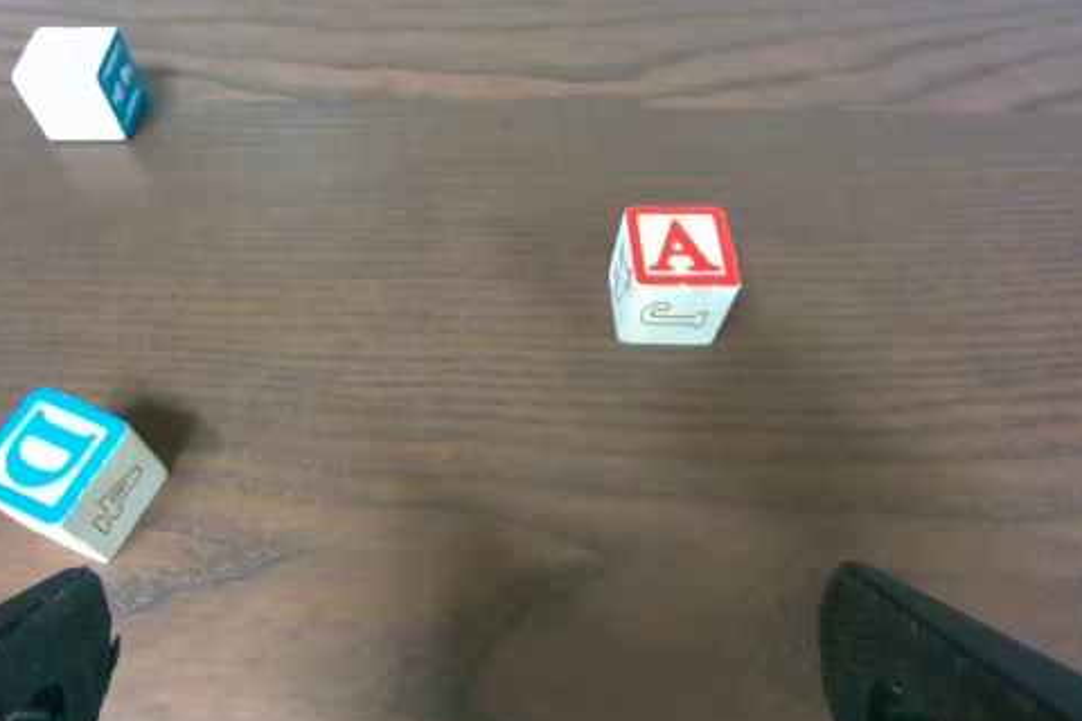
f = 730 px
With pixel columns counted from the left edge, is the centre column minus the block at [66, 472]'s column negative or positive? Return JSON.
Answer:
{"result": "positive"}
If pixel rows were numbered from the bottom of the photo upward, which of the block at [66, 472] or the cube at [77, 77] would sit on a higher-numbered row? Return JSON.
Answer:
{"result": "the cube"}
